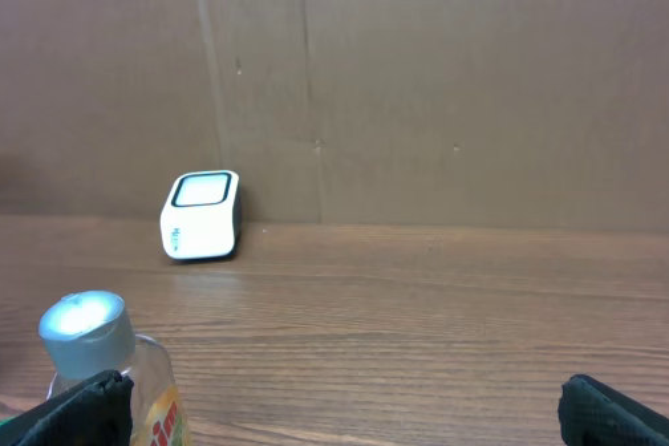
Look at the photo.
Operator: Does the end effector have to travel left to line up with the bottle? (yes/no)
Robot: Yes.
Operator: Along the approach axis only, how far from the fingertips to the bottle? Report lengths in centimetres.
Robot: 6 centimetres.
